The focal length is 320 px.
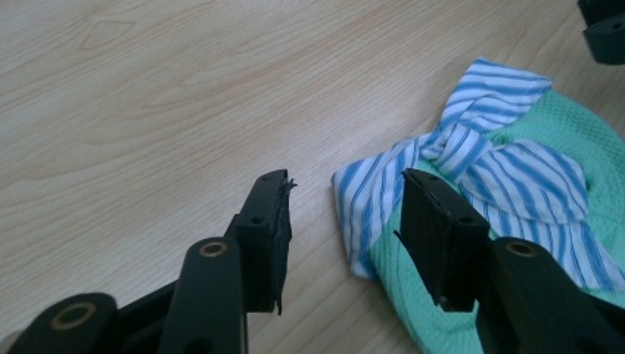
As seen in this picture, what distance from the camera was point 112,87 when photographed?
0.547 feet

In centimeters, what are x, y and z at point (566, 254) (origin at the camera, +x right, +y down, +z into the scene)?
(11.9, 3.6, 14.9)

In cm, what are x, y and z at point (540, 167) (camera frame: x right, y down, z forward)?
(10.7, -0.5, 14.9)

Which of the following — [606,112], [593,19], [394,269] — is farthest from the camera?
[606,112]

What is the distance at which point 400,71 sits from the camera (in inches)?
7.34

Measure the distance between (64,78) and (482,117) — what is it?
0.218m

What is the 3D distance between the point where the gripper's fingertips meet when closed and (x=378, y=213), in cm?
3.0

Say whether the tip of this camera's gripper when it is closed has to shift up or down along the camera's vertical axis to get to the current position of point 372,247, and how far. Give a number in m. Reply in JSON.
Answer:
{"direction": "down", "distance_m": 0.023}

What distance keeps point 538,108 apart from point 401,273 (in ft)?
0.397

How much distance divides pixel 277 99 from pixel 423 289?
0.119m

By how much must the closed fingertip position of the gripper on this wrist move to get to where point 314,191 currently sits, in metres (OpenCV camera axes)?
(-0.009, -0.001, 0.046)

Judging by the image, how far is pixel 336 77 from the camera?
181 mm

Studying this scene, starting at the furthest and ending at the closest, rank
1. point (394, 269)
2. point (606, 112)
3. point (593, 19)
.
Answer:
point (606, 112)
point (593, 19)
point (394, 269)

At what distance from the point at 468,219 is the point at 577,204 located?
0.115m

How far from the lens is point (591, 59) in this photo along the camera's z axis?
20.3 cm

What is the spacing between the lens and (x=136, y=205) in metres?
0.150

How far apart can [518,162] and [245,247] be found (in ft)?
0.452

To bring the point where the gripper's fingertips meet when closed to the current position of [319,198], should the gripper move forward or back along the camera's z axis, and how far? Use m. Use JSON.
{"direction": "forward", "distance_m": 0.045}

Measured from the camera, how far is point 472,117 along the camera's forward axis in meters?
0.163

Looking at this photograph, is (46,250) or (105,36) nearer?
(46,250)

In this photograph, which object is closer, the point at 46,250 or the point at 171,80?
the point at 46,250

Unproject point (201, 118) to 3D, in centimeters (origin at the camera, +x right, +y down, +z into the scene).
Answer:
(-5.8, -3.0, 16.6)

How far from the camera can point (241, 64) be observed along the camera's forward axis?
178 mm

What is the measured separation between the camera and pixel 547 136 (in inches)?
6.54

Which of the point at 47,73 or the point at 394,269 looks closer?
the point at 394,269

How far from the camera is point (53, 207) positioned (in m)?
0.146

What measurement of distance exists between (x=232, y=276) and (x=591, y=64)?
0.255 meters
